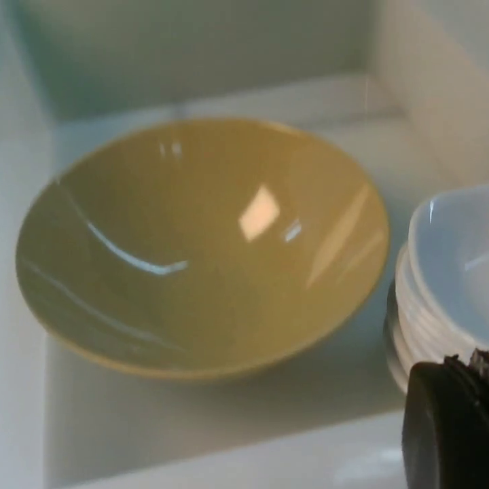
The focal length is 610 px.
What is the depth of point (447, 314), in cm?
30.6
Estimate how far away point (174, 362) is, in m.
0.381
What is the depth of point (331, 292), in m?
0.371
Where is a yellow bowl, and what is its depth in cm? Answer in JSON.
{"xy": [202, 242], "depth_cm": 44.6}
